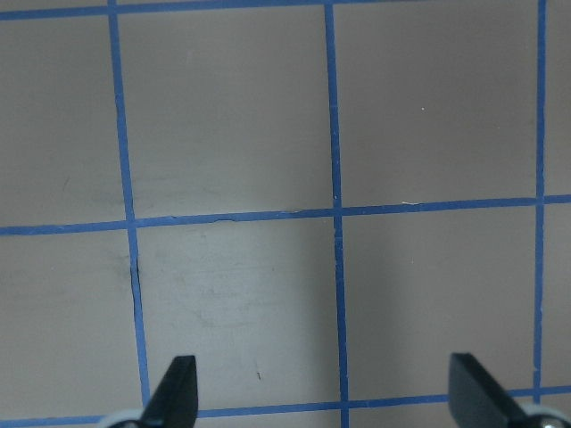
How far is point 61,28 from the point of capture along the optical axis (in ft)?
1.504

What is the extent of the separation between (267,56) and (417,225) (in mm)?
262

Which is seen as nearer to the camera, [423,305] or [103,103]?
[103,103]

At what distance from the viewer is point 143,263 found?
19.15 inches

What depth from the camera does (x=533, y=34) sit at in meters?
0.472

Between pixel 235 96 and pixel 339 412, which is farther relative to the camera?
pixel 339 412

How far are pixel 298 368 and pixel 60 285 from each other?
30.1 cm

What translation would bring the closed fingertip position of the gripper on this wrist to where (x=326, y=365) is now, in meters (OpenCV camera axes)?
(0.033, 0.127, 0.343)

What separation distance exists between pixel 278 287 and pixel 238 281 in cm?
4.8

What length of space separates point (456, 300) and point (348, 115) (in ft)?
0.845

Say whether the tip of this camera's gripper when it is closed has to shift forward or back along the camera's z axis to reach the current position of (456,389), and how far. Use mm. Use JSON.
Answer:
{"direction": "back", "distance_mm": 21}

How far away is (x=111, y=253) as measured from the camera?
484mm

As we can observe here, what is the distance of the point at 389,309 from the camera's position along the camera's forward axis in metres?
0.499

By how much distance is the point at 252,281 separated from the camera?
0.492 meters

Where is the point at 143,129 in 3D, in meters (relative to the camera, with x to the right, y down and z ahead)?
(-0.167, -0.096, 0.472)

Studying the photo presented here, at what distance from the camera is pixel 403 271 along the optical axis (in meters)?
0.495

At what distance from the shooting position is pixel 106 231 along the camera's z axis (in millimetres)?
482

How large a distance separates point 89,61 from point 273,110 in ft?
0.698

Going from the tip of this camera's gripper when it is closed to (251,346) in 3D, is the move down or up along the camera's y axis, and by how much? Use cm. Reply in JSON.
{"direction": "down", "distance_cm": 10.3}

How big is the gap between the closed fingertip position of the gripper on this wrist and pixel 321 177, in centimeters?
33.8

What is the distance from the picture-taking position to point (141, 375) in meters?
0.499

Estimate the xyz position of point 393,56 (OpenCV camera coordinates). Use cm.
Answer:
(11.8, -17.9, 47.1)

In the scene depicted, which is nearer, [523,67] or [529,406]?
[523,67]

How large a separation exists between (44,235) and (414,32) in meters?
0.487

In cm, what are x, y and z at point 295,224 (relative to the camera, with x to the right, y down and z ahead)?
(0.8, 1.3, 48.6)
